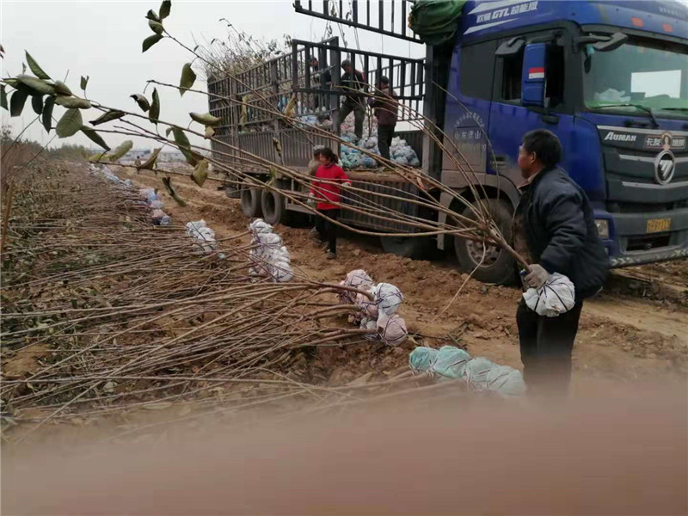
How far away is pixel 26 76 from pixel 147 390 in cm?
153

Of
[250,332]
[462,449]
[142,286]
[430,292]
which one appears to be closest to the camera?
[462,449]

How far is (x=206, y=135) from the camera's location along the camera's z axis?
221 centimetres

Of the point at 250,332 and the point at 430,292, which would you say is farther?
the point at 430,292

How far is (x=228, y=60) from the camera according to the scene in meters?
10.1

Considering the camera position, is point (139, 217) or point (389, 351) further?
point (139, 217)

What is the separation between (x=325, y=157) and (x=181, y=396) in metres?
4.45

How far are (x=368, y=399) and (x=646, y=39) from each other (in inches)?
179

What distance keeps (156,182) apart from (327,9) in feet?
72.6

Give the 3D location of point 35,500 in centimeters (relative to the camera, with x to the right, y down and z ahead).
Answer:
(-44, 35, 65)

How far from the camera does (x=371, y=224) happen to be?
6.69 meters

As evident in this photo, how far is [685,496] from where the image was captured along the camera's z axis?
577 millimetres

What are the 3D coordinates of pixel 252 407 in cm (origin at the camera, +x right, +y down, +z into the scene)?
(-48, 78, 238)

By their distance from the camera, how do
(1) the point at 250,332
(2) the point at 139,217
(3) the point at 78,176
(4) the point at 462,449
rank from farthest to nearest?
(3) the point at 78,176 > (2) the point at 139,217 > (1) the point at 250,332 > (4) the point at 462,449

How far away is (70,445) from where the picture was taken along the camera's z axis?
6.63 ft

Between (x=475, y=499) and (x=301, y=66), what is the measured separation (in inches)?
286

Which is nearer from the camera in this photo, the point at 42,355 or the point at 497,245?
the point at 497,245

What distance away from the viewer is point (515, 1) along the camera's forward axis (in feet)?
15.6

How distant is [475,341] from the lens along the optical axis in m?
3.85

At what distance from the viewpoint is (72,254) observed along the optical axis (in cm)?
463

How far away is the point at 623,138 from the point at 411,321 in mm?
2615

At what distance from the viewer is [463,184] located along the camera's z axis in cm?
552

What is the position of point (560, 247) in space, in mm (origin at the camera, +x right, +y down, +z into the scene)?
(1039, -52, 2193)
